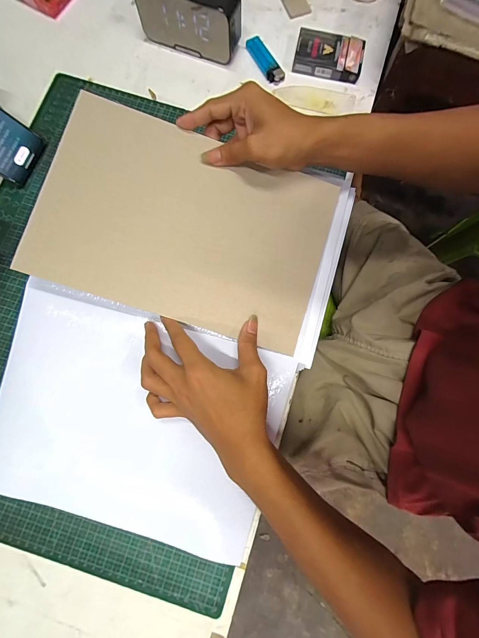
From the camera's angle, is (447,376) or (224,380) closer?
(224,380)

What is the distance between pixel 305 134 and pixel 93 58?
0.397m

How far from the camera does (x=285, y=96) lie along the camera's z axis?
44.2 centimetres

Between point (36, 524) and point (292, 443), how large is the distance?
12.74 inches

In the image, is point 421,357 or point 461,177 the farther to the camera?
point 421,357

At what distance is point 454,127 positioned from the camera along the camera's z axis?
0.305 meters

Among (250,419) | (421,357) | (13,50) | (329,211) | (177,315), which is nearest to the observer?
(250,419)

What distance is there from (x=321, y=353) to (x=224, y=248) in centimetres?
27.3

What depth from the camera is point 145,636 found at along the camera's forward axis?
322mm

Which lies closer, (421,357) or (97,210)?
(97,210)

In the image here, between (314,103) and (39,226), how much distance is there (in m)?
0.407

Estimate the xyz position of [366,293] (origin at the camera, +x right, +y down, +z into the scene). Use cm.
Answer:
(21.8, -4.3, 50.4)

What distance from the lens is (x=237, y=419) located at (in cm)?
26.1

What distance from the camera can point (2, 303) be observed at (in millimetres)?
389

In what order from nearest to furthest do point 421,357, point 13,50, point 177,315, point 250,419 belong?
1. point 250,419
2. point 177,315
3. point 421,357
4. point 13,50

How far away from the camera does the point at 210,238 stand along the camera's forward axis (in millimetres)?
335

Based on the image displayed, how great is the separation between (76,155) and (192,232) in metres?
0.149

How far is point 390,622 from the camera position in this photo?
0.755 ft

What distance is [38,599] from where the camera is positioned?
32.9cm

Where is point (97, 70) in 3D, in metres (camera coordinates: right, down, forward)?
(-0.213, -0.374, 0.462)

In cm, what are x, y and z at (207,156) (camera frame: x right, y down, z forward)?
(-3.5, -18.0, 33.4)

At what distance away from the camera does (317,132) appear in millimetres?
300

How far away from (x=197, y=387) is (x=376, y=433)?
307 millimetres
